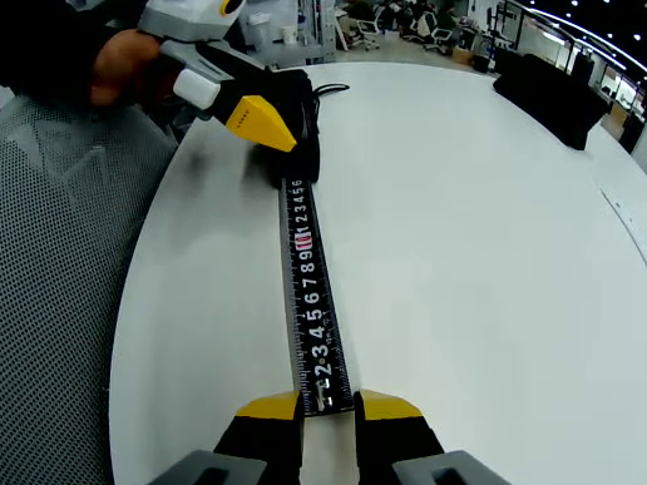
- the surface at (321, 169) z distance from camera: 23 cm.
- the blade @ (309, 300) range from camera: 14 cm.
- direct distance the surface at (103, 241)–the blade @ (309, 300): 20 cm.
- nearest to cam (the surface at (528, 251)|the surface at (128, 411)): The surface at (128, 411).
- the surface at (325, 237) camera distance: 18 cm.
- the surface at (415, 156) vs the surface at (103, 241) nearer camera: The surface at (103, 241).
